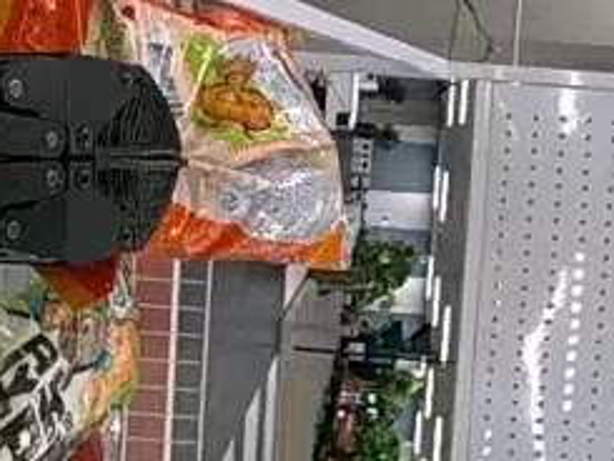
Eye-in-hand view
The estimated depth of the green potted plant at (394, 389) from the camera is 266.5 in.
